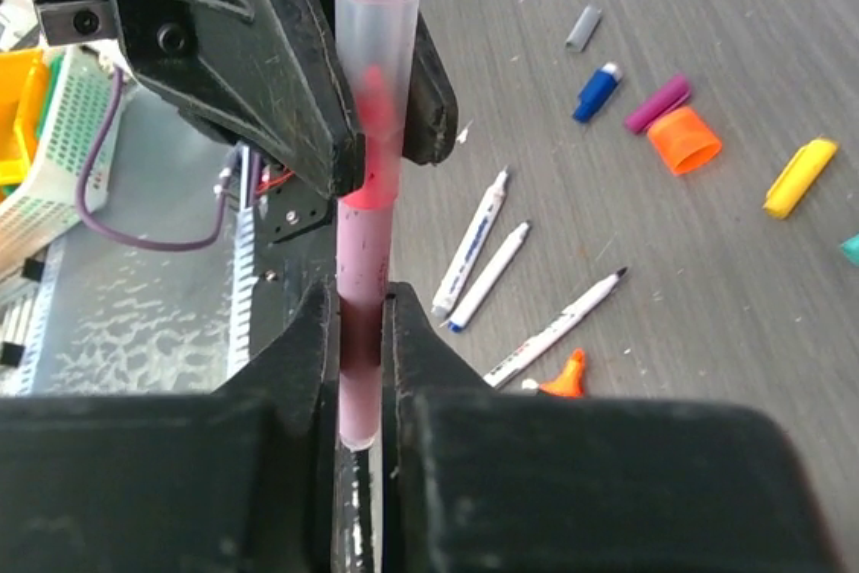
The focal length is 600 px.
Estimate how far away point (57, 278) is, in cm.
75.4
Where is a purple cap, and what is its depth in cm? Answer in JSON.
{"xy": [673, 95], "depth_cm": 34.8}
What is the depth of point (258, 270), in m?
0.52
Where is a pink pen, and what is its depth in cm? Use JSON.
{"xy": [375, 23], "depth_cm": 9.1}
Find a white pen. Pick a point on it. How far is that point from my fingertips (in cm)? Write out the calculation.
Where the fingertips would meet: at (363, 292), depth ≈ 14.9 cm
White pen: at (504, 255), depth ≈ 37.8 cm
Ahead = object depth − fingertip depth = 37.8 − 14.9 = 22.9 cm
Right of the fingertips ≈ 8.6 cm
Down from the fingertips ≈ 0.4 cm
Total distance = √(ahead² + right² + down²) = √(22.9² + 8.6² + 0.4²) = 24.5 cm
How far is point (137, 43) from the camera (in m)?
0.14
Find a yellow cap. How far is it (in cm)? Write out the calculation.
Position in the image: (812, 159)
Opposite edges: (769, 214), (826, 138)
Size in the image = √((826 − 769)² + (214 − 138)²) = 95 px
Actual size ≈ 4.5 cm
Distance = focal length × actual size ÷ size in the image = 600 × 4.5 ÷ 95 = 28.4 cm
